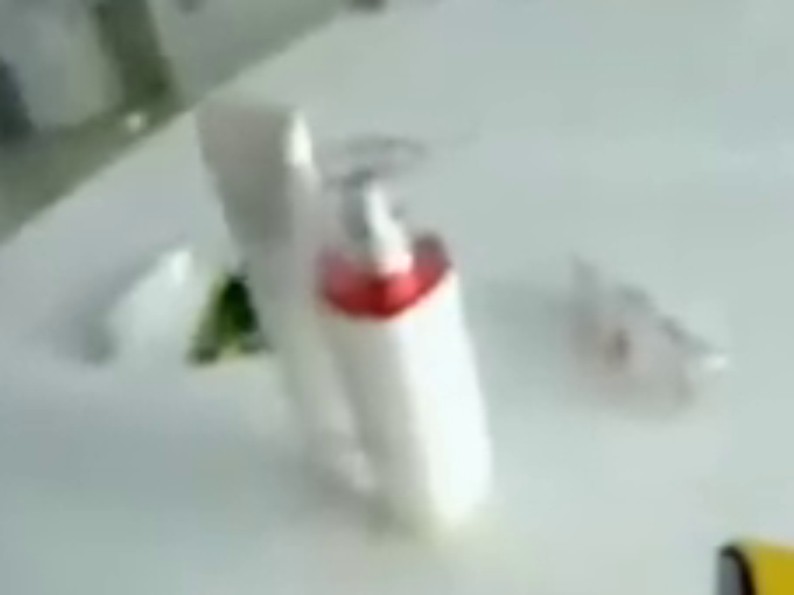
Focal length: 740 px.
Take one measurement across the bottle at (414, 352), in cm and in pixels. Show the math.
True span ~ 5.0 cm
Edge pixels: (337, 369), (470, 341)
Apparent span = sqrt((470 - 337)**2 + (369 - 341)**2) = 136 px
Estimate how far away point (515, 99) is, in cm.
71.5
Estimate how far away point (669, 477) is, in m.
0.276
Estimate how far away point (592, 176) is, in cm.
53.2
